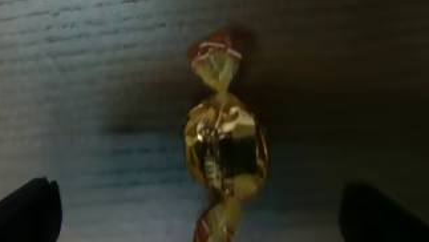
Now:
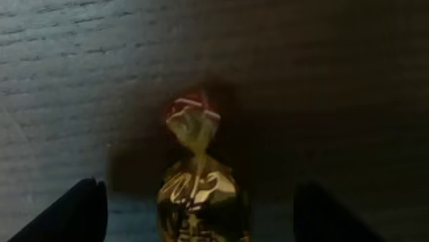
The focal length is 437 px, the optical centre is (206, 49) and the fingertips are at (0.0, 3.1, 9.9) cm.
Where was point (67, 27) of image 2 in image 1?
out of view
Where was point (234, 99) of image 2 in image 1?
[254, 44]
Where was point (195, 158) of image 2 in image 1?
[219, 96]
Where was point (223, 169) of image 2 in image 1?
[243, 105]
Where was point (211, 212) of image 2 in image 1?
[233, 143]
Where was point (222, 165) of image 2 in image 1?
[242, 102]
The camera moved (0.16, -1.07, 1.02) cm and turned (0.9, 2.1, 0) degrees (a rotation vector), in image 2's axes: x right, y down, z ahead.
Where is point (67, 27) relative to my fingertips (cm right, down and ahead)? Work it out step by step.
In image 1: out of view, so can't triangulate
Estimated depth: about 9.6 cm
Right of the camera = (x - centre x) * depth / focal length = (67 - 206) * 9.6 / 437 = -3.1 cm
Down from the camera = (y - centre y) * depth / focal length = (27 - 49) * 9.6 / 437 = -0.5 cm
From the fingertips = (right, down, depth) - fingertips = (-3.1, -0.5, 9.6) - (0.0, 3.1, 9.9) = (-3.1, -3.6, -0.3) cm
Would closing now pinch that exact spot? no
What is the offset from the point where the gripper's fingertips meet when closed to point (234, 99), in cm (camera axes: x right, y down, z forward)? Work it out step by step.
In image 1: (254, 44)
Lens distortion: small
Without the rotation = (254, 44) rotated by (-0.9, -2.1, 0) degrees = (238, 51)
Disparity in y = 51 - 99 = -48 px
Pixels from centre = 51 - 49 = 2 px
Depth = (focal length * move down - pixels from centre * move ahead) / disparity = (437 * (-1.07) - 2 * 1.02) / (-48) = (-467.59 - 2.04) / (-48) = -469.63 / (-48) = 9.8 cm
Right of the camera = (x - centre x) * depth / focal length = (234 - 206) * 9.8 / 437 = 0.6 cm
Down from the camera = (y - centre y) * depth / focal length = (99 - 49) * 9.8 / 437 = 1.1 cm
From the fingertips = (right, down, depth) - fingertips = (0.6, 1.1, 9.8) - (0.0, 3.1, 9.9) = (0.6, -2.0, -0.1) cm
Would closing now pinch that exact spot? maybe
